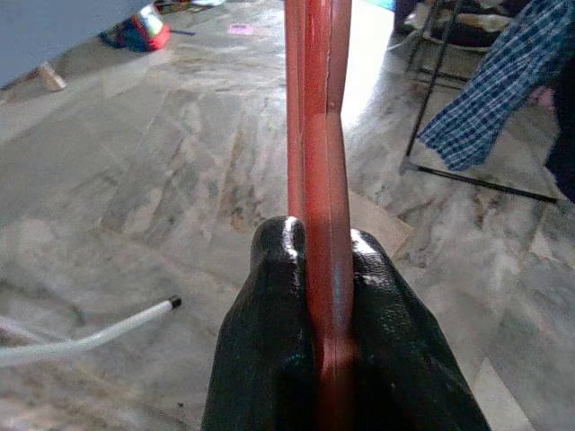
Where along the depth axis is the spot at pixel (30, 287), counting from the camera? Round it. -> 0.85 m
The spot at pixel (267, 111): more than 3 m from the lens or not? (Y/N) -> N
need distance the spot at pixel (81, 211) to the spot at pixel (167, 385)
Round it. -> 0.55 m
